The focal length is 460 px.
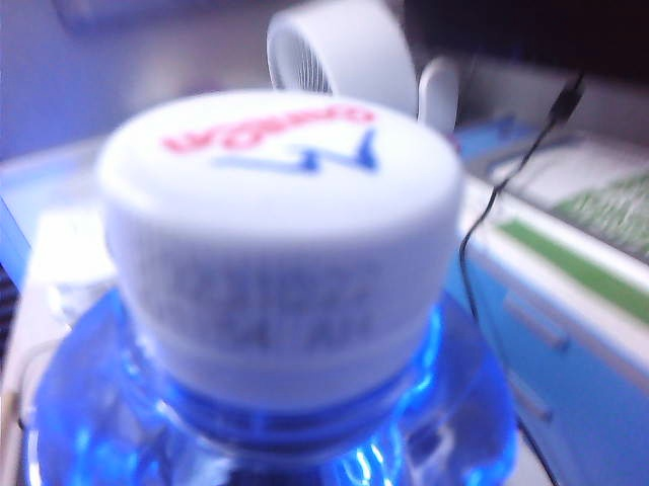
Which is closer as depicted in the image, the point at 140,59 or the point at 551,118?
the point at 551,118

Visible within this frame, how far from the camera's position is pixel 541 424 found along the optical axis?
11.16 inches

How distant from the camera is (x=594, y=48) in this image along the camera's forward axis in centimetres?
28.4

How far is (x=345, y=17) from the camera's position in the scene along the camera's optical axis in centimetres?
51.2

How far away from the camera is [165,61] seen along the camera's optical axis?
66.9 centimetres

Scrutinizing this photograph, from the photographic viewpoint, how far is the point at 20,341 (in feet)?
1.608

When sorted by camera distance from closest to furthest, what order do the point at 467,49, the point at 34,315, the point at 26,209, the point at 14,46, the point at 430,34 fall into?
the point at 467,49 → the point at 430,34 → the point at 34,315 → the point at 14,46 → the point at 26,209

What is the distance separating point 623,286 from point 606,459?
9.0 cm

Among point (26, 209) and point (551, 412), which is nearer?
point (551, 412)

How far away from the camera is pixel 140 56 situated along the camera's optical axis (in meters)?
0.653

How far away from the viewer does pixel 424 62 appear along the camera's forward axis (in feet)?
1.587

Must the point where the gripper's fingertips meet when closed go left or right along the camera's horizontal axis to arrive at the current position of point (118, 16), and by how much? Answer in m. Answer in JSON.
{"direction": "left", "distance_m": 0.275}

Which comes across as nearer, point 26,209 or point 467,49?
point 467,49

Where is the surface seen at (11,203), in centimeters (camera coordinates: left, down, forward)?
(44.4, -5.4, 64.5)

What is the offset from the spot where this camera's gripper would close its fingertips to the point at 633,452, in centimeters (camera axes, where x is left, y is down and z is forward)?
(-15.4, 6.4, 12.5)

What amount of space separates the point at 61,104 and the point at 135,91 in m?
0.099

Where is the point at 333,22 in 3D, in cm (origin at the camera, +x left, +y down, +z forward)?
(-0.3, -24.0, 50.7)

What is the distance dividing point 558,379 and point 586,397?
0.062 feet

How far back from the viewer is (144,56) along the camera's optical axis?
0.655m

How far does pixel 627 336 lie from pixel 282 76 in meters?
0.499

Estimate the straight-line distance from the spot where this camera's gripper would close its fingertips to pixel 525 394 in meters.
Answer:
0.241

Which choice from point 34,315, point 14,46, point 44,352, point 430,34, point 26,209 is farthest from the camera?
point 26,209

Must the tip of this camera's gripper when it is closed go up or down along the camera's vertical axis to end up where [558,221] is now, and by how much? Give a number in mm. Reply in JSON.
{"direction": "up", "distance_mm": 51}

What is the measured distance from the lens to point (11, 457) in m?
0.397

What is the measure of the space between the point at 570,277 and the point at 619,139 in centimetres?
19.2

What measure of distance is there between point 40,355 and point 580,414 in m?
0.481

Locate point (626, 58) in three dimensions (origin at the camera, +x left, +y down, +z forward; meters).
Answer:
(-0.172, -0.107, 0.268)
